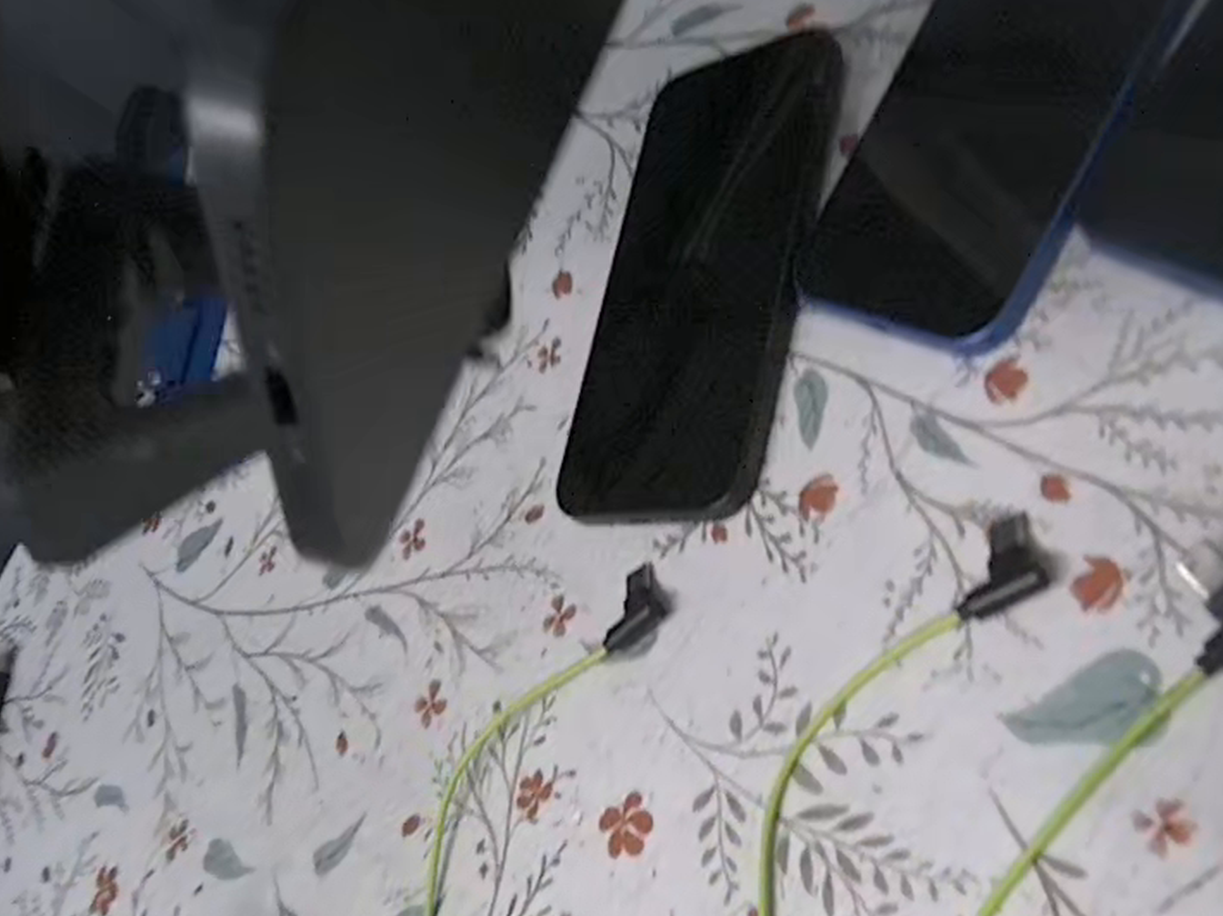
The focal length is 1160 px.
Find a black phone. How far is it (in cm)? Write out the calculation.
Location: (691, 331)
Edges: (649, 519), (760, 48)
Size in the image = sqrt((760 - 649)**2 + (519 - 48)**2) = 484 px
Physical size ~ 14.4 cm
Depth = focal length * physical size / size in the image = 1160 * 14.4 / 484 = 34.5 cm
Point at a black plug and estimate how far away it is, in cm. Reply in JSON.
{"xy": [1013, 560], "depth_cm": 25.5}
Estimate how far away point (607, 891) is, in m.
0.296
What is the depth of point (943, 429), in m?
0.282
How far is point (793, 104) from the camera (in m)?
0.341
